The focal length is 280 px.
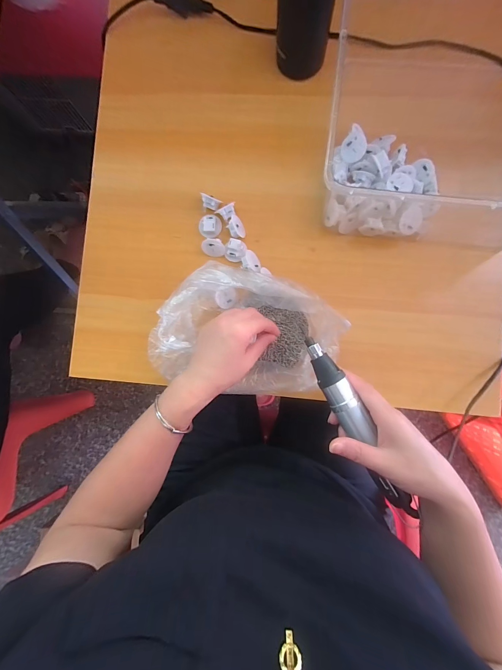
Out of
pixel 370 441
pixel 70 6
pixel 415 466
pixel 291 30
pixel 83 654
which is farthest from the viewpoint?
pixel 70 6

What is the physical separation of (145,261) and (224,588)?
39.1cm

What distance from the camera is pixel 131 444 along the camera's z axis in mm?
315

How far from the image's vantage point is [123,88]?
0.449m

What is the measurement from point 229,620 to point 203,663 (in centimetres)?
2.4

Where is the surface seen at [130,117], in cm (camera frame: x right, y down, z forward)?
(-19.2, -34.7, 44.8)

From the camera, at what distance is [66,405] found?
837 mm

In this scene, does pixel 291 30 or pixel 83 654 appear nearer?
pixel 83 654

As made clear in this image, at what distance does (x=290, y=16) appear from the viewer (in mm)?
362

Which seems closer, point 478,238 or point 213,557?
point 213,557

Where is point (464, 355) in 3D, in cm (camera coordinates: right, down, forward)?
(29.6, 2.9, 39.0)

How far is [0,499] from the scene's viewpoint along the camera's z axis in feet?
2.187

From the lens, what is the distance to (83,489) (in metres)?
0.315

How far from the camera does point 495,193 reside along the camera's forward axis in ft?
1.303

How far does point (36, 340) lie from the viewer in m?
0.939

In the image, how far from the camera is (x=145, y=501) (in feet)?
1.090

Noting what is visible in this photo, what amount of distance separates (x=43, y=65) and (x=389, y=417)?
41.78 inches

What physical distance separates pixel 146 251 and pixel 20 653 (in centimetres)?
40.8

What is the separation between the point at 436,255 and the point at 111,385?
3.108 feet

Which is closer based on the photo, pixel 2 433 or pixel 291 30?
pixel 291 30

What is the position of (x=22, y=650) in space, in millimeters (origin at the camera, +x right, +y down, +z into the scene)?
(-133, 184, 164)

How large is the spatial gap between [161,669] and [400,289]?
439 millimetres

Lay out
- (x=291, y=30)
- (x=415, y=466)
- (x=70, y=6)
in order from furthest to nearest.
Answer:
(x=70, y=6) → (x=291, y=30) → (x=415, y=466)
